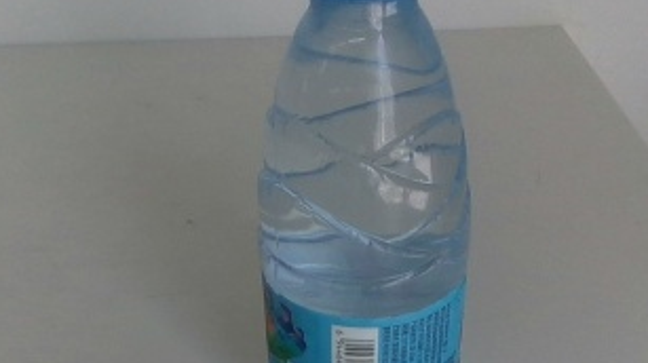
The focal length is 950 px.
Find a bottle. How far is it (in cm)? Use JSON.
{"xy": [361, 186], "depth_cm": 26.0}
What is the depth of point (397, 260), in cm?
27.1
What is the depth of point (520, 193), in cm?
46.5
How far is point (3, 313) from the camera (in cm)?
38.5
